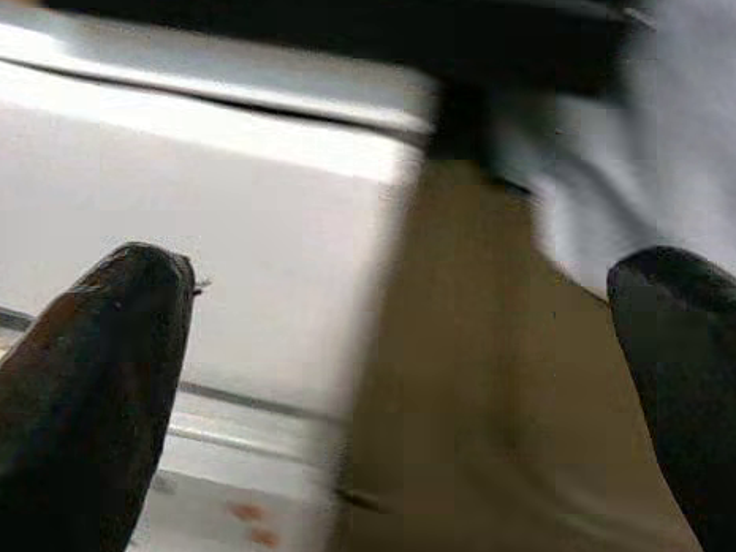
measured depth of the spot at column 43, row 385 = 62 millimeters
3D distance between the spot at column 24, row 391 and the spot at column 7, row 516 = 11 millimeters
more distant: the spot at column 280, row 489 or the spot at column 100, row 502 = the spot at column 280, row 489
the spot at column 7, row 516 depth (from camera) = 56 millimeters
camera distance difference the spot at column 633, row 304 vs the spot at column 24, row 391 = 32 millimeters
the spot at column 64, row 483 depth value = 62 millimeters
